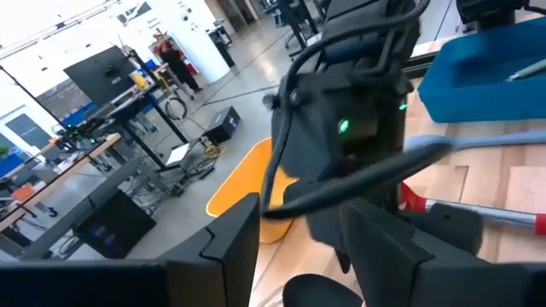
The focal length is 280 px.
Pixel <154, 240> lies at roughly 2.50 m from the camera.
In this image, the depth of pixel <268, 157> is roughly 0.58 m.
From where the picture was taken, pixel <131, 31> is about 4.55 m away.
The distance between the lens and pixel <82, 20> is 4.06 m.
